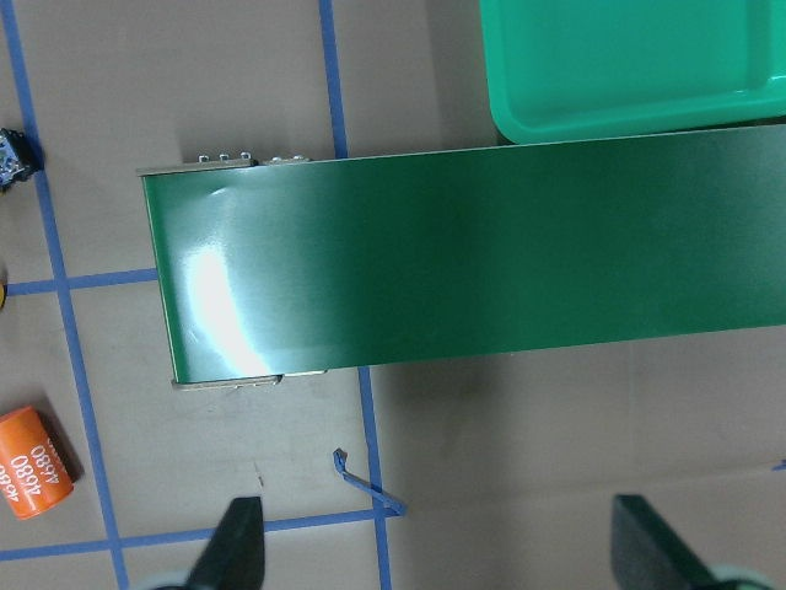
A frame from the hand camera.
### The orange cylinder seen at (37, 482) — depth? No need to be exact.
46cm.

### Left or right: which way must the jaws travel to line up with the orange cylinder seen at (37, 482)?
Left.

